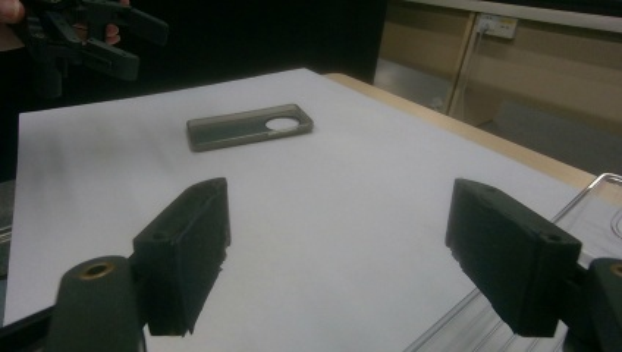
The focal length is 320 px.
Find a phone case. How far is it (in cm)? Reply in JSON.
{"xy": [245, 126], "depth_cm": 44.5}
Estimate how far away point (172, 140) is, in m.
0.41
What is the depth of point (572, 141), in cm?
193.8
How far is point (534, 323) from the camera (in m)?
0.07
